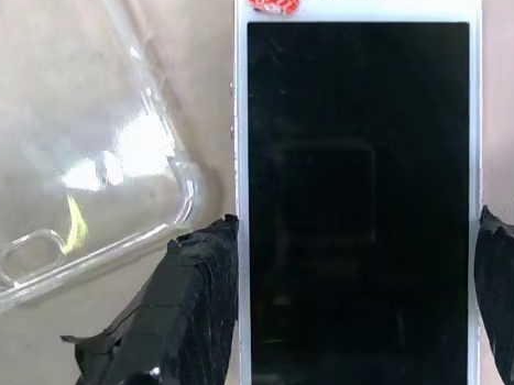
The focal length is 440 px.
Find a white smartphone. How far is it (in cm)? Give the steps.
Location: (357, 63)
Endpoints: (238, 208), (480, 208)
Size in pixels = 480 - 238 = 242 px
True size ~ 5.3 cm
Depth = focal length * true size / size in pixels = 440 * 5.3 / 242 = 9.6 cm
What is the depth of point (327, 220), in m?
0.095
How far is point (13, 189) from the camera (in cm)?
10.6
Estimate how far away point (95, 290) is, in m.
0.106
